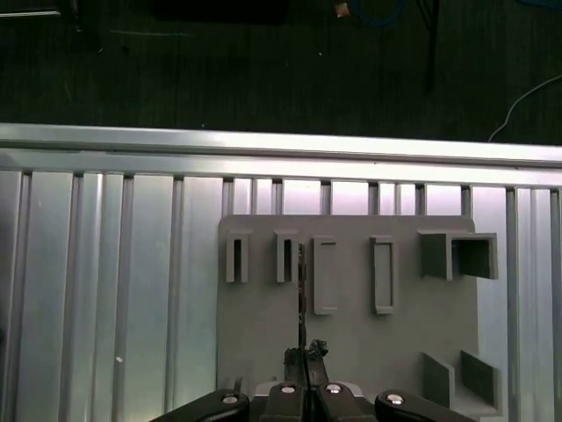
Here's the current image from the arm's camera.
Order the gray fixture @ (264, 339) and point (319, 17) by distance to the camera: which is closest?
The gray fixture @ (264, 339) is the nearer one.

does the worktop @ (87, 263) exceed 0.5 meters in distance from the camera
No

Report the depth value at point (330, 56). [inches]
Its depth is about 42.9 inches.

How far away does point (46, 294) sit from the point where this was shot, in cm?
It's about 26.5 centimeters away.

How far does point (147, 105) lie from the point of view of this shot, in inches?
It's 41.5 inches away.

